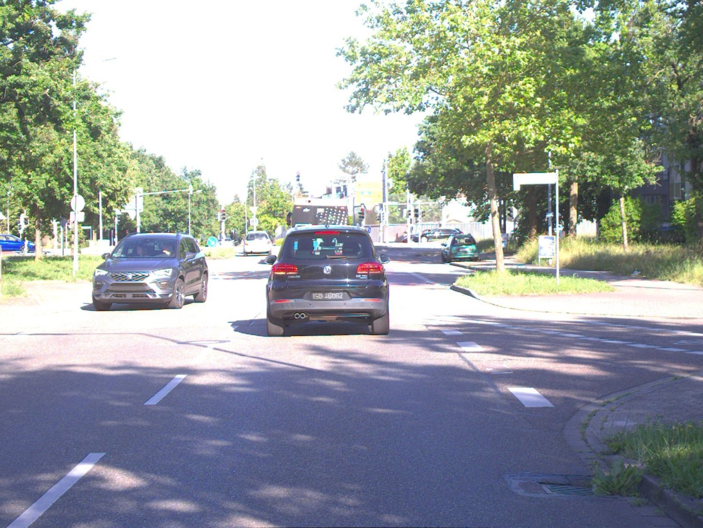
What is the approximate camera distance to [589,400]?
14140mm

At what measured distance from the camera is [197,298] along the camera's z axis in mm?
32005

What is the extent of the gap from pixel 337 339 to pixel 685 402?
29.0 ft

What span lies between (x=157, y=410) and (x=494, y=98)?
87.4 ft

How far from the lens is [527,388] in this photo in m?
15.1

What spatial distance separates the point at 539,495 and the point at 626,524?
1.04 meters

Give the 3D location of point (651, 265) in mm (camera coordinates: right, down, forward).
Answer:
(9251, 38, 46397)

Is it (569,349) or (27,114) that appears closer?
(569,349)

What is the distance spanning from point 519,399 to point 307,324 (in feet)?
26.7

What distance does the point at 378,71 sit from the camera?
40.9 meters

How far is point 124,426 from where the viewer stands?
1229cm

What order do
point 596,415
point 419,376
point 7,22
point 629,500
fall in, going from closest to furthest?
point 629,500 → point 596,415 → point 419,376 → point 7,22

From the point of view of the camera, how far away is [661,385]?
15.3 meters

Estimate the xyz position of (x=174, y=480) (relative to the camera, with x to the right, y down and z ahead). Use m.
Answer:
(-1.13, 1.37, 9.58)

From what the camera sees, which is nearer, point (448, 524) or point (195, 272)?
point (448, 524)

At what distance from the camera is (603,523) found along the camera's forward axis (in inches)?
324

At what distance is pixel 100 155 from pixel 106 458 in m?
55.5

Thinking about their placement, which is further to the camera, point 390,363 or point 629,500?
point 390,363

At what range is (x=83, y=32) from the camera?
46.3 meters

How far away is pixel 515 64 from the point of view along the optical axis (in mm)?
38282

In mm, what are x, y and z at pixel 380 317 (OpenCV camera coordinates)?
(410, 754, 21533)

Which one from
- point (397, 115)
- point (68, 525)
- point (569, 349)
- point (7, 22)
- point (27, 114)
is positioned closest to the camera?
point (68, 525)

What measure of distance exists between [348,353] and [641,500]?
10717 millimetres
